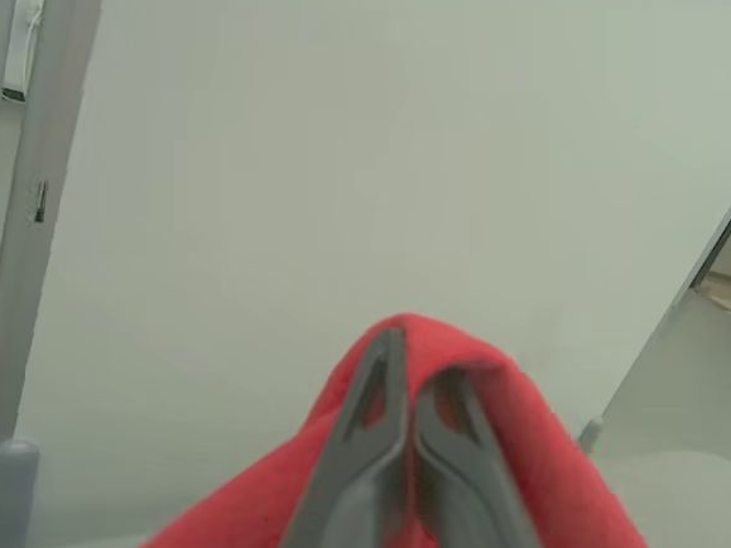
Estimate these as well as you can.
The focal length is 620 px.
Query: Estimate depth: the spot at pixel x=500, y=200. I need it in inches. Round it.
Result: Roughly 30 in from the viewpoint.
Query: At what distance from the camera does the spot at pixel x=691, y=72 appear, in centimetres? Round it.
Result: The spot at pixel x=691, y=72 sits about 81 cm away.
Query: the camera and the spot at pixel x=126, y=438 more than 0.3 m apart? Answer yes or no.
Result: yes
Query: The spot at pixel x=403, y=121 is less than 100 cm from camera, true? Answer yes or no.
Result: yes
